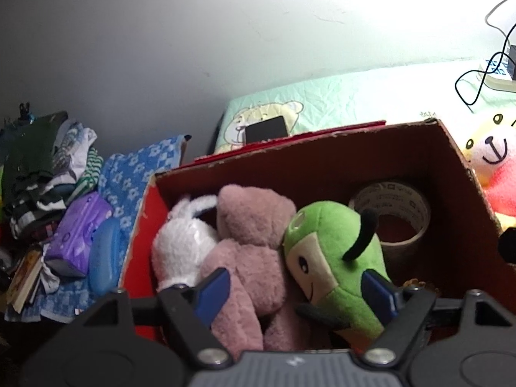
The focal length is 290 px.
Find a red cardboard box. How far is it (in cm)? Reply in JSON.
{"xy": [328, 166], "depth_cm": 27.7}
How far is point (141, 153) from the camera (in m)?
0.589
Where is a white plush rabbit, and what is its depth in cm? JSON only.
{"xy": [183, 242], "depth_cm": 22.5}
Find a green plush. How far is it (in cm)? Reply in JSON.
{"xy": [330, 243], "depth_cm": 20.0}
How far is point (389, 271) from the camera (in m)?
0.285
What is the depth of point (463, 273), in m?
0.229
